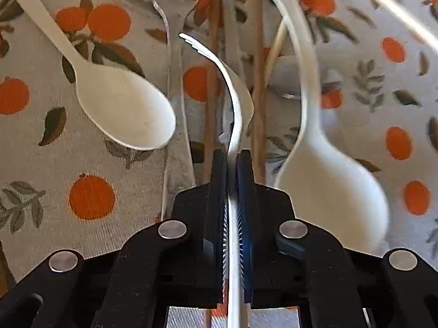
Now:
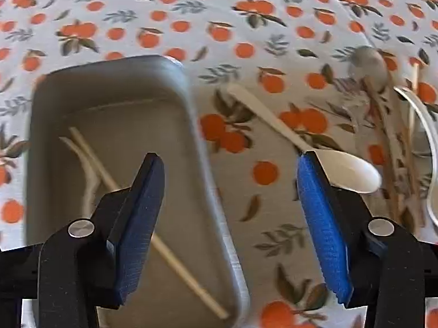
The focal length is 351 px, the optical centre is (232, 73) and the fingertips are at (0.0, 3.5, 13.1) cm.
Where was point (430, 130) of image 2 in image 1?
[303, 51]
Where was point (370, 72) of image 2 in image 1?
out of view
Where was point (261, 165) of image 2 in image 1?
[8, 84]
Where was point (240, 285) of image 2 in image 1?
out of view
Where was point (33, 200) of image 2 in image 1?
out of view
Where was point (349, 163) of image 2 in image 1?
[136, 90]
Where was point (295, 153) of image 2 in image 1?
[61, 69]
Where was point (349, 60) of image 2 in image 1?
out of view
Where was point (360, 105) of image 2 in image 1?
out of view
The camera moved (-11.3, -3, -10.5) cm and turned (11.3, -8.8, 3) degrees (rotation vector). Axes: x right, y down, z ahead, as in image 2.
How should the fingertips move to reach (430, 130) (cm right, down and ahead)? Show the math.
Match in image 1: (303, 51)
Lens distortion: too large to triangulate
Depth ≈ 27.3 cm
Right of the camera ≈ 17.5 cm
Down from the camera ≈ 5.0 cm
From the fingertips = (right, down, depth) - fingertips = (17.5, 5.0, 27.3) - (0.0, 3.5, 13.1) = (17.5, 1.5, 14.2) cm
Between the fingers? no
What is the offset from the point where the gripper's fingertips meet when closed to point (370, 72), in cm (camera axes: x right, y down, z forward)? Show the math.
Match in image 1: out of view, so can't triangulate
Depth ≈ 33.8 cm
Right of the camera ≈ 14.0 cm
Down from the camera ≈ -0.1 cm
From the fingertips = (right, down, depth) - fingertips = (14.0, -0.1, 33.8) - (0.0, 3.5, 13.1) = (14.0, -3.6, 20.7) cm
Between the fingers? no
